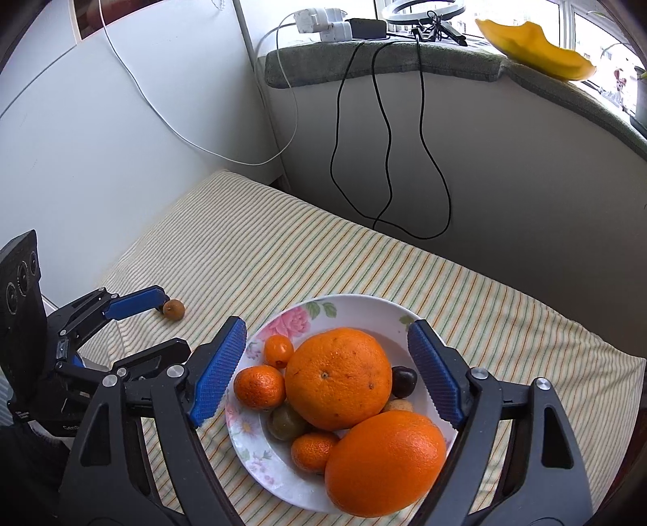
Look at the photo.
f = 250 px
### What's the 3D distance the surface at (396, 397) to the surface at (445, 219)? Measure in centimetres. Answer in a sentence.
That's roughly 34.4 cm.

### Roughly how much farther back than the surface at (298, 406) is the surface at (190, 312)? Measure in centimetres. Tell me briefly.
Estimated 12.2 cm.

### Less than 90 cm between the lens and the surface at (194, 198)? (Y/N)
Y

